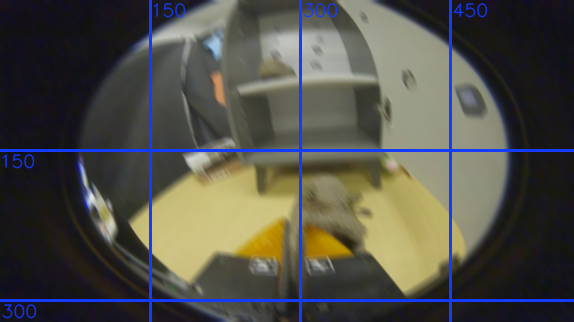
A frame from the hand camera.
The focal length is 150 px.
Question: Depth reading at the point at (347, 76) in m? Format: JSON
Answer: {"estimate_m": 0.243}

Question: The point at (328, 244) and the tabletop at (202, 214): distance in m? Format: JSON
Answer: {"estimate_m": 0.408}

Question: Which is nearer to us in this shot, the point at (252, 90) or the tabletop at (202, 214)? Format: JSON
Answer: {"estimate": "point at (252, 90)"}

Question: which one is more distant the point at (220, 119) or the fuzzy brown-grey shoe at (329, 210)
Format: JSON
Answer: {"estimate": "point at (220, 119)"}

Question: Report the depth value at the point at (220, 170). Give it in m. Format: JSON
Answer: {"estimate_m": 0.564}

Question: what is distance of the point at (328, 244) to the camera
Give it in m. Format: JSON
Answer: {"estimate_m": 0.092}

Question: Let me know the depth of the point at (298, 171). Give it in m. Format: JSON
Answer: {"estimate_m": 0.529}

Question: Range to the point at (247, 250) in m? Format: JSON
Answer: {"estimate_m": 0.083}

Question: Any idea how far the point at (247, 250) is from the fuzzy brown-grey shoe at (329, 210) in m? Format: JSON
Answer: {"estimate_m": 0.086}

